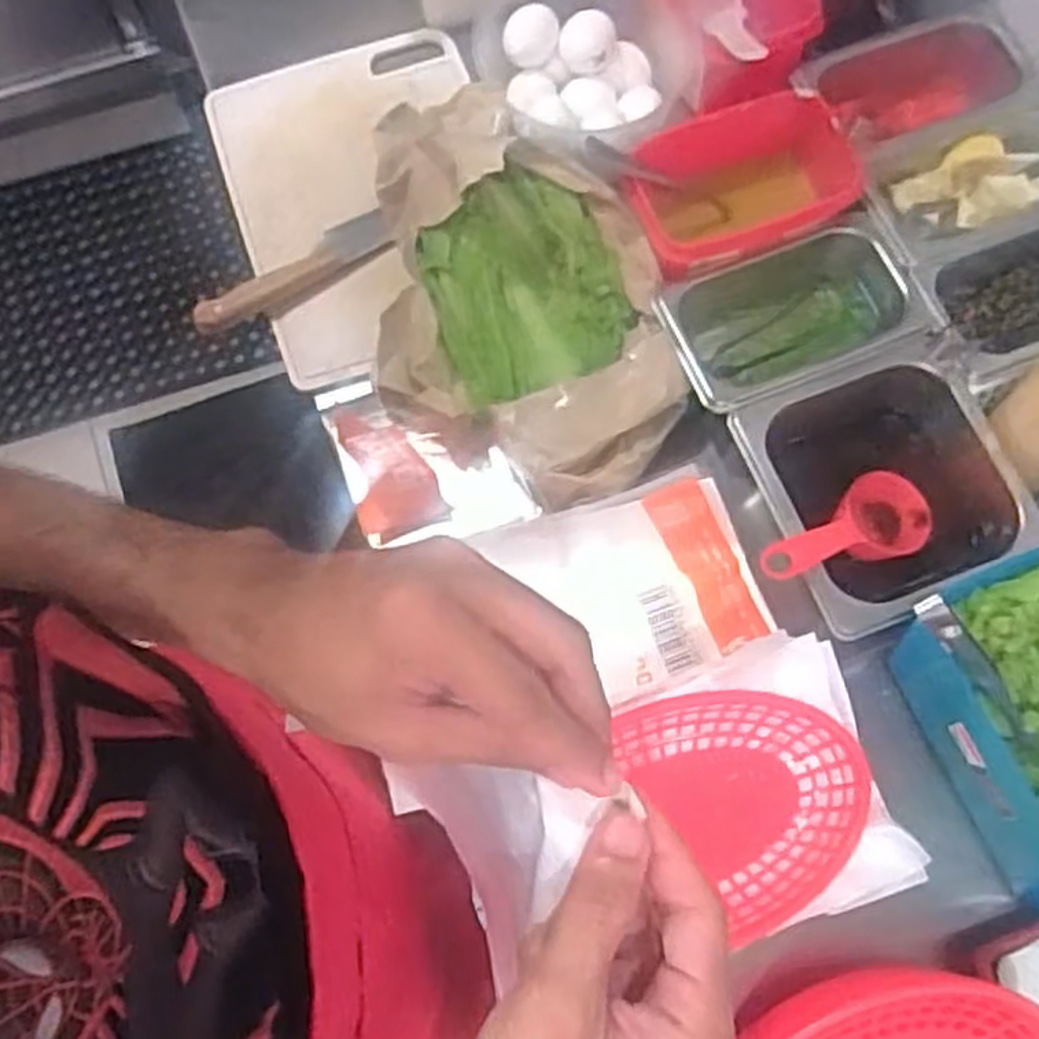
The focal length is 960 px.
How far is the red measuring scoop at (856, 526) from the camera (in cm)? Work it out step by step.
Edge pixels: (759, 557), (933, 524)
Actual size ≈ 11.9 cm
Apparent size = √((933 − 759)² + (557 − 524)²) = 177 px
Depth = focal length × actual size ÷ apparent size = 960 × 11.9 ÷ 177 = 64.5 cm
